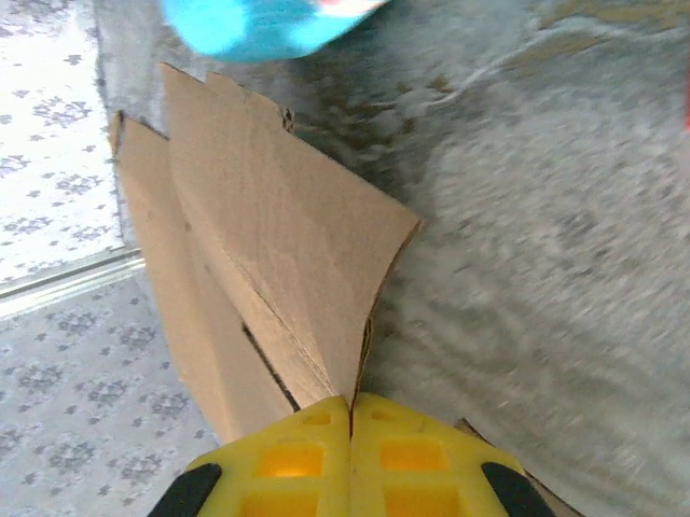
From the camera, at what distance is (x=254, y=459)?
0.220 feet

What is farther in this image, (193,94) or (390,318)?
(193,94)

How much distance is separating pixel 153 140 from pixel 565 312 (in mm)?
304

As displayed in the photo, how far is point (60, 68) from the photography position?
14.60 inches

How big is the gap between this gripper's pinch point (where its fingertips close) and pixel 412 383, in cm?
7.6

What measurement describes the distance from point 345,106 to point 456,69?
0.045 m

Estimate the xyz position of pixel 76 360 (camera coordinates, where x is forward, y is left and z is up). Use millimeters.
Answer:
(600, 389, -146)

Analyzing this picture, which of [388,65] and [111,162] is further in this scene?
[111,162]

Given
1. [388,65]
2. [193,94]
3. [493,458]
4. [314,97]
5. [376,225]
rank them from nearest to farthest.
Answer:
[493,458] → [376,225] → [388,65] → [314,97] → [193,94]

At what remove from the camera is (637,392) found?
9.5 cm

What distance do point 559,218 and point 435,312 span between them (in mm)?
55

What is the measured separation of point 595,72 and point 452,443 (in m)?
0.074

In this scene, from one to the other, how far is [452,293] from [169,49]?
0.693 feet

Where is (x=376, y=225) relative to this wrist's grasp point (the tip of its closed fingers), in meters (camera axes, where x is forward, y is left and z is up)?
(0.005, -0.006, 0.043)

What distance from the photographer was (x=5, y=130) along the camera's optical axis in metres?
0.393

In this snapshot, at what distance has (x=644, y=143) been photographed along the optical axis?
0.078 m

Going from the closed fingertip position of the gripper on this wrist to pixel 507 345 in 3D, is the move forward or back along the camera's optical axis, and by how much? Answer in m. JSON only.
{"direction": "forward", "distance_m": 0.027}

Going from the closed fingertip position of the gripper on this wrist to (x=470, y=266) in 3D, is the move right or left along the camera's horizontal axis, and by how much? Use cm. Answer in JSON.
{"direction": "right", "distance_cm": 3.5}

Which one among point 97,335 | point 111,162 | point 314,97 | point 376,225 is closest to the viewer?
point 376,225

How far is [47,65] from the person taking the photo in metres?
0.362

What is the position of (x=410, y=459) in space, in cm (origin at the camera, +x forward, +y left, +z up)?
(7.2, -1.1, -3.5)

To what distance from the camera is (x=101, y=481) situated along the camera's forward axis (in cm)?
54.4

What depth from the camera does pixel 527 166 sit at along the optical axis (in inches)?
3.82

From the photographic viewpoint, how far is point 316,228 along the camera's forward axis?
121 millimetres

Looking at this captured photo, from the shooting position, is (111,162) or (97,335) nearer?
(111,162)

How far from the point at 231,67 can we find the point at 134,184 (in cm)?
22.8

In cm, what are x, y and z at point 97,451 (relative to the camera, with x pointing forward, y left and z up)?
(55.7, 33.3, -25.8)
